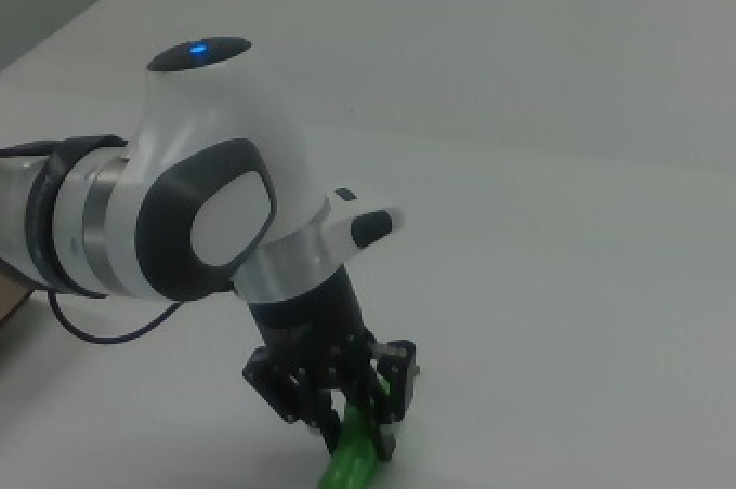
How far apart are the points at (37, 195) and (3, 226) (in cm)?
2.9
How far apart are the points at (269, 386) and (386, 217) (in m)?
0.173
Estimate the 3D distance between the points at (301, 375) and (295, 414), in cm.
5.2
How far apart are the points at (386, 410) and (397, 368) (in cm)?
4.6
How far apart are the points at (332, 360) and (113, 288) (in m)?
0.202
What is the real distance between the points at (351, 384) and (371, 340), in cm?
3.5
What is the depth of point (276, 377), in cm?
99.5
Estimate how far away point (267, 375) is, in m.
0.991
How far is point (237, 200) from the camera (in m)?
0.804
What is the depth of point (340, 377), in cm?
95.3
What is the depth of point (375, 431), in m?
0.989
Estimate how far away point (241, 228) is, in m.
0.810
